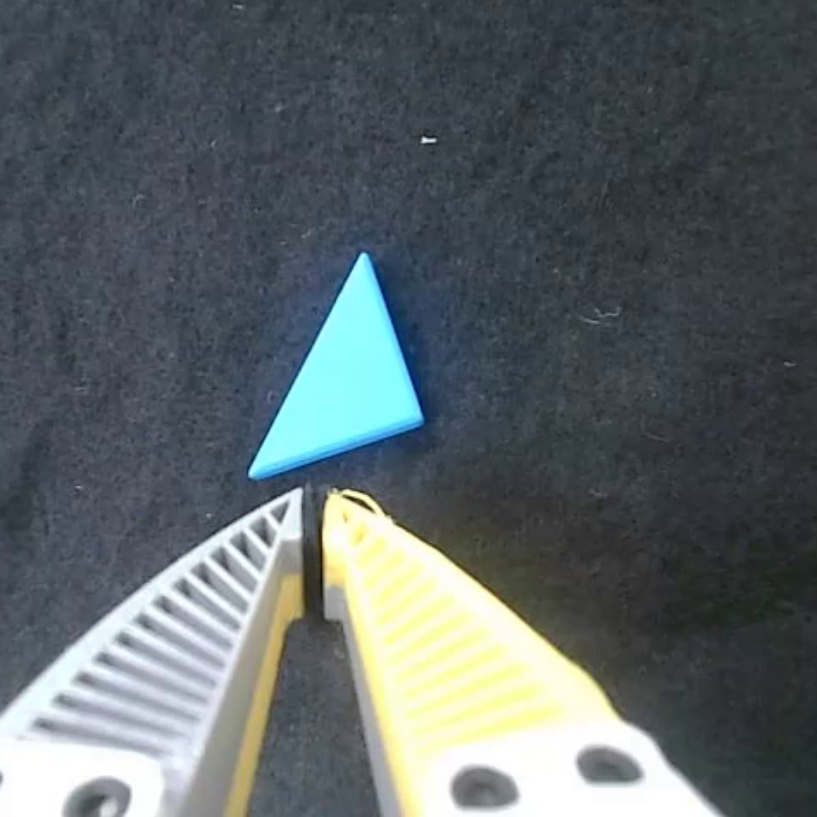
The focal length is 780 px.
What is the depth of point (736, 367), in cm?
13.7
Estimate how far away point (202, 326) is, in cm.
15.7
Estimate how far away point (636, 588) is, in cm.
13.4
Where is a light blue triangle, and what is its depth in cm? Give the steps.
Pixel: (345, 380)
Edge pixels: (304, 363), (421, 424)
Size in pixels = sqrt((421 - 304)**2 + (424 - 363)**2) = 132 px
Physical size ~ 2.4 cm
Distance from the camera = focal length * physical size / size in pixels = 780 * 2.4 / 132 = 14.2 cm
